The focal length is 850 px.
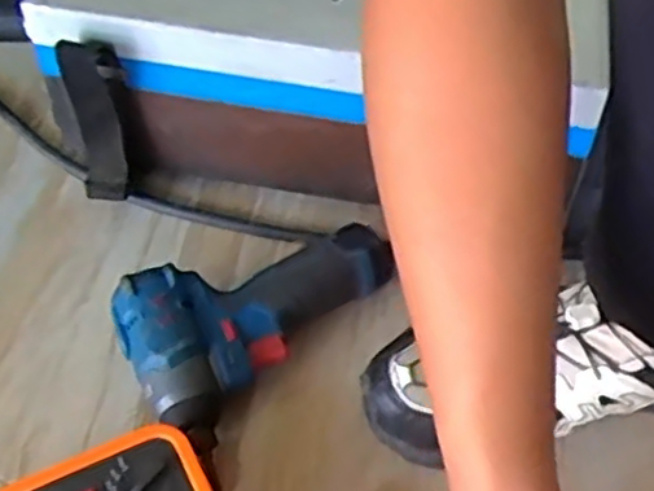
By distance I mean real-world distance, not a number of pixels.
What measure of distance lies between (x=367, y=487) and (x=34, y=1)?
15.33 inches

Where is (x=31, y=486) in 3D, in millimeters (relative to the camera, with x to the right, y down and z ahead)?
(-163, 133, 471)

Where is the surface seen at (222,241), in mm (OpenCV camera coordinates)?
(-81, -3, 661)

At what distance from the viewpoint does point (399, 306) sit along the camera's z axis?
2.069ft

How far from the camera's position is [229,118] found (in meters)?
0.63

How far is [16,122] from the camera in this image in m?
0.74

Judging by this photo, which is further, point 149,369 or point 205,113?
point 205,113

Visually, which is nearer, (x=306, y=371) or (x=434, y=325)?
(x=434, y=325)

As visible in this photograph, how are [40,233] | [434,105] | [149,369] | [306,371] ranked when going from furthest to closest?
[40,233], [306,371], [149,369], [434,105]

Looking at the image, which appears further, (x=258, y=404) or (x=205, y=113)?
(x=205, y=113)

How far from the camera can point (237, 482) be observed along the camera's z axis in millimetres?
535

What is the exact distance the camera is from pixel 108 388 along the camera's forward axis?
583 mm

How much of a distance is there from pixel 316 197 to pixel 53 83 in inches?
8.51

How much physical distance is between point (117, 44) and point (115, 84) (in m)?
0.04

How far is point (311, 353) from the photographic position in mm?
601

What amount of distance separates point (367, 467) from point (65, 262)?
0.28 m

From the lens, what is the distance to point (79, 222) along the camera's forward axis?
673 millimetres

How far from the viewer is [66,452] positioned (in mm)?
561

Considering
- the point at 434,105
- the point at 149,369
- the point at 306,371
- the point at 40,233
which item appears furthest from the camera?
the point at 40,233

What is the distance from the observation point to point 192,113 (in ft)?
2.09

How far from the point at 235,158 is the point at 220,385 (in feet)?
0.65

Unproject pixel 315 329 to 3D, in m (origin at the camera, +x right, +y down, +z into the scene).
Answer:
(-0.008, 0.060, 0.606)

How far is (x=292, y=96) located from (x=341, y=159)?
0.218 ft
